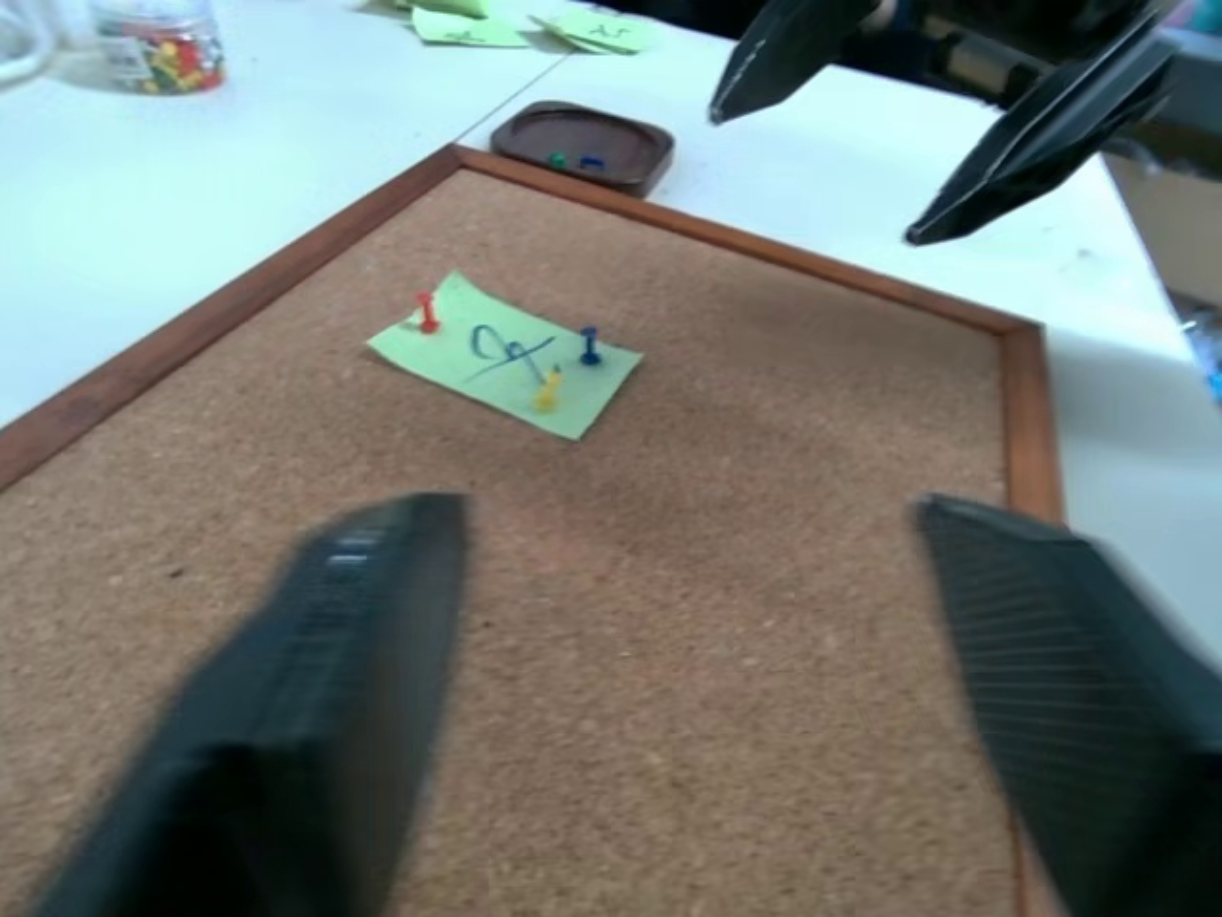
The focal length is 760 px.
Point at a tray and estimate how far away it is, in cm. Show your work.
Position in the image: (583, 148)
Endpoints: (508, 119), (667, 168)
Apparent size = √((667 - 508)² + (168 - 119)²) = 166 px
Real size ≈ 9.2 cm
Depth = focal length × real size / apparent size = 760 × 9.2 / 166 = 42.1 cm
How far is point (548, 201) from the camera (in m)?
0.350
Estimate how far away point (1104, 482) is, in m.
0.272
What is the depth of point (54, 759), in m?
0.151
